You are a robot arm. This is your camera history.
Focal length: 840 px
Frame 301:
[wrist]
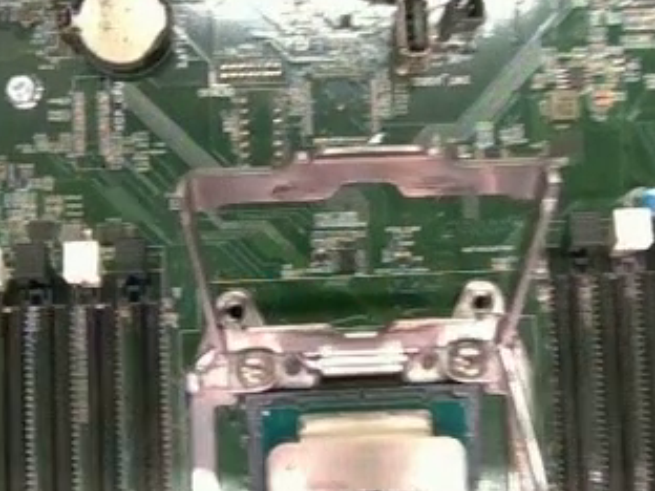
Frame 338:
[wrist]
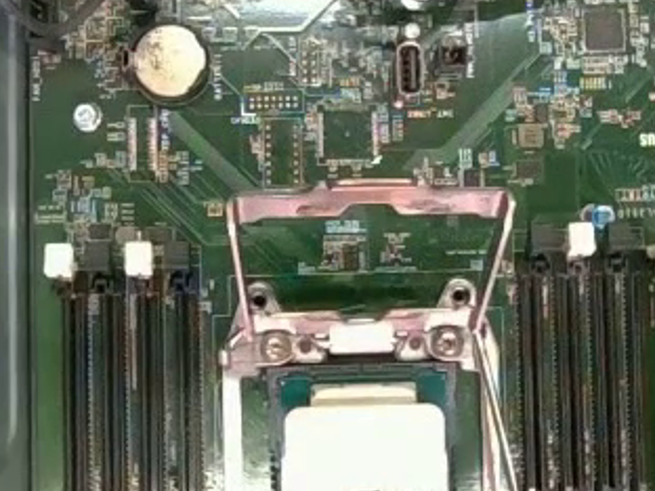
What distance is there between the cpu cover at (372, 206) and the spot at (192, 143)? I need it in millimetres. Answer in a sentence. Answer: I get 53 mm.
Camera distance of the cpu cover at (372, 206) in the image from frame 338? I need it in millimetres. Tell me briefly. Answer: 234 mm from the camera.
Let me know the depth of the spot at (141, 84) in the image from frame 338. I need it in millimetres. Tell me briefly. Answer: Somewhere near 226 mm.
